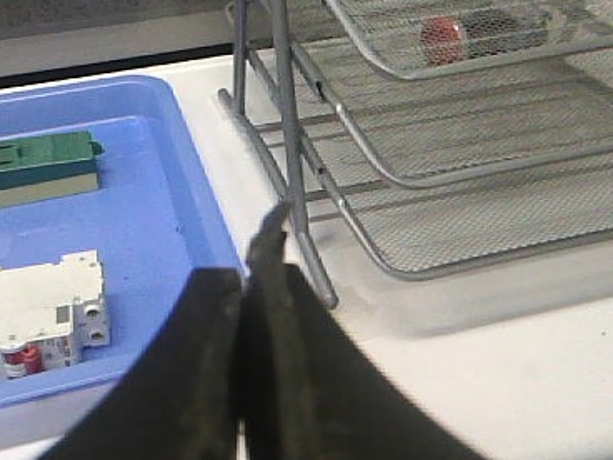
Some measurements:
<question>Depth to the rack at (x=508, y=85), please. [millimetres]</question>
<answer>Roughly 675 mm from the viewpoint.</answer>
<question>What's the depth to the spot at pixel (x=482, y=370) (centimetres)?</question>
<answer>Looks like 46.1 cm.</answer>
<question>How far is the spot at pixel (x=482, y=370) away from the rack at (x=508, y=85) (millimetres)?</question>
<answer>Estimated: 297 mm.</answer>
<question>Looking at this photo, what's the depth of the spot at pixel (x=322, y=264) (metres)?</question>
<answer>About 0.515 m.</answer>
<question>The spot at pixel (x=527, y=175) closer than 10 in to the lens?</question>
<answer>no</answer>
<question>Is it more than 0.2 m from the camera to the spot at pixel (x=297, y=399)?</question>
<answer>no</answer>
